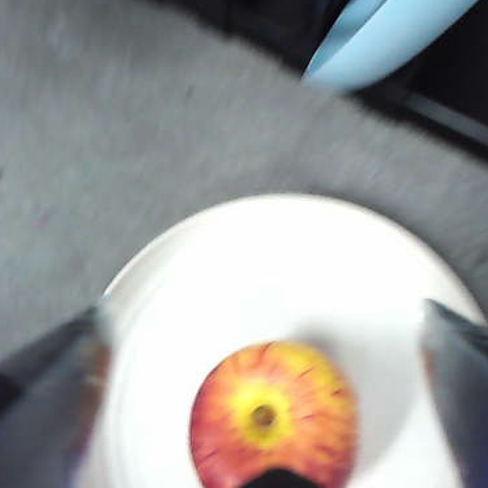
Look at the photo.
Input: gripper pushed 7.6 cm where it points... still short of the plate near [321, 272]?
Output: Yes
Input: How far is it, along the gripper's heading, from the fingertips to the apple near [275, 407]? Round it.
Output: About 0.07 m, forward only.
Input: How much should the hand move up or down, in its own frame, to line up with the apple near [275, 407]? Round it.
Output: Move the gripper 0.08 m down.
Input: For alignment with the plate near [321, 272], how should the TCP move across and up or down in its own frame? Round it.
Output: Go 0.03 m right and 0.07 m down.
